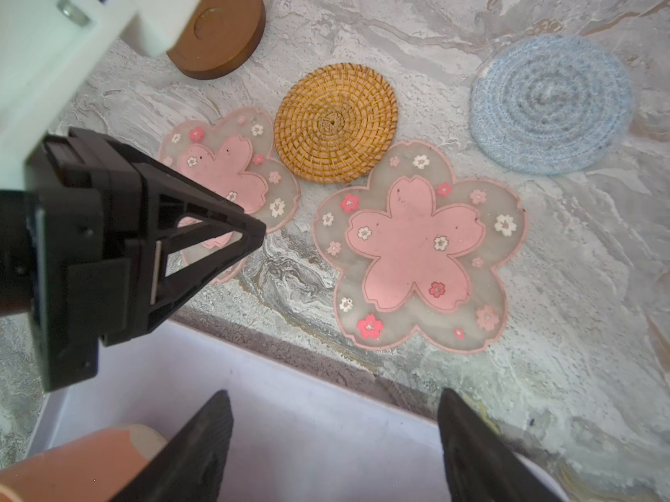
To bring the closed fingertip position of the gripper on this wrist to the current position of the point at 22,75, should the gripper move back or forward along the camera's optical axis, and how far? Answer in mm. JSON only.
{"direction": "back", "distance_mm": 17}

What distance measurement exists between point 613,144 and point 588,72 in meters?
0.057

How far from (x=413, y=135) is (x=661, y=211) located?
0.169 m

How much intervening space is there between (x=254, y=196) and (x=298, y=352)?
0.420ft

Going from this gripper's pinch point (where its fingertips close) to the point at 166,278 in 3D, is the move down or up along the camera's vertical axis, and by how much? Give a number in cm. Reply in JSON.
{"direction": "up", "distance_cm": 3.7}

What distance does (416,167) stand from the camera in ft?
0.736

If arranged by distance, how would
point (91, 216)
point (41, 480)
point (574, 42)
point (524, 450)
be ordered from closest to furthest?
point (91, 216) → point (41, 480) → point (524, 450) → point (574, 42)

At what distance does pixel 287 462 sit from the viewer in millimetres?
202

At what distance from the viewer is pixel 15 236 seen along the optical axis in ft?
0.280

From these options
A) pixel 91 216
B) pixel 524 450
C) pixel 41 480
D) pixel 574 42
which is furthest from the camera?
pixel 574 42

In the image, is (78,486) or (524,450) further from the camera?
(524,450)

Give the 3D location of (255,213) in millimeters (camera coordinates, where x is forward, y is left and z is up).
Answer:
(243, 69, 31)

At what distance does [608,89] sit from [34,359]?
20.74 inches

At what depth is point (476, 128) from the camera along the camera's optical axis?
220 mm

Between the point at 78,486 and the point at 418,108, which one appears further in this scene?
the point at 418,108

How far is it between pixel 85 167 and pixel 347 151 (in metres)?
0.177

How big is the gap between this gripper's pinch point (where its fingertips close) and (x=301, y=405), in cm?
12.6

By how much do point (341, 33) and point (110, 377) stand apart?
0.353 meters

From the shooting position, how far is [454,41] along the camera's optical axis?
0.238 m

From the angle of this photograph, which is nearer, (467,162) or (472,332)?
(472,332)

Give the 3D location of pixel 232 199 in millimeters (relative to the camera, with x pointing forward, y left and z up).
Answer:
(249, 91, 43)

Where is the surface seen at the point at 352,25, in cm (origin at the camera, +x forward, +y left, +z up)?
(26.1, -1.6, 19.7)

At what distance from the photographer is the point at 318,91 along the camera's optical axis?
24.9 centimetres

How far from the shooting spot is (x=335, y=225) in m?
0.228

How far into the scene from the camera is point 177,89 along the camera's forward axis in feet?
0.939

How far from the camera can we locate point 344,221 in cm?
22.7

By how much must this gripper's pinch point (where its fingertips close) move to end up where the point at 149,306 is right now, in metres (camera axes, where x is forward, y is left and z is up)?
(0.019, 0.075, 0.028)
